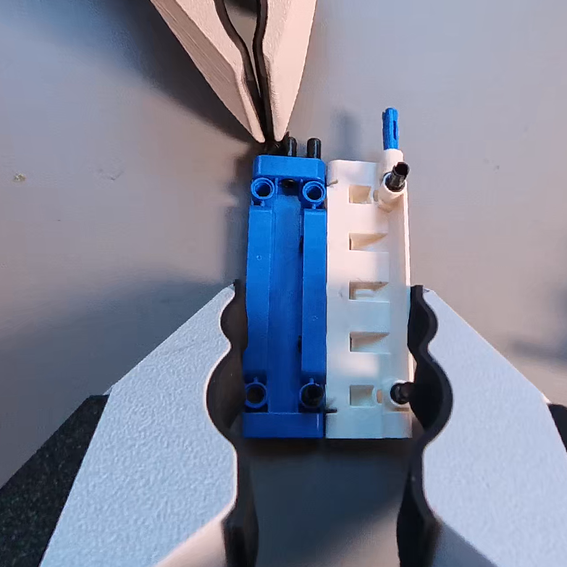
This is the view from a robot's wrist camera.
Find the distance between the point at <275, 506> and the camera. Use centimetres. Its depth is about 13.7cm.
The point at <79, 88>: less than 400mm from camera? Yep
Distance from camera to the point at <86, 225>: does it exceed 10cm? Yep
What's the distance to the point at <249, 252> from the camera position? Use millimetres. The camera is 155mm from the point at <249, 252>.
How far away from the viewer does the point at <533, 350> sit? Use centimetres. It's 15.3cm away.
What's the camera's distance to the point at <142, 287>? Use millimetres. It's 159mm away.
